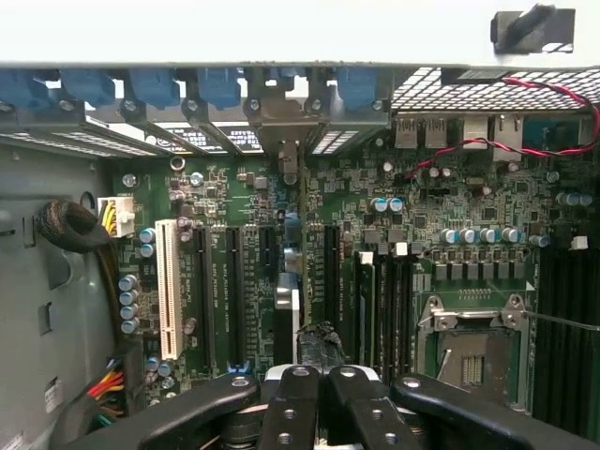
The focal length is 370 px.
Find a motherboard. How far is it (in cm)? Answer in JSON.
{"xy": [415, 262], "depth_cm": 23.1}
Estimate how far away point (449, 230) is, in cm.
23.4
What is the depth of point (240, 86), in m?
0.115
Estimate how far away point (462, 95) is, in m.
0.165
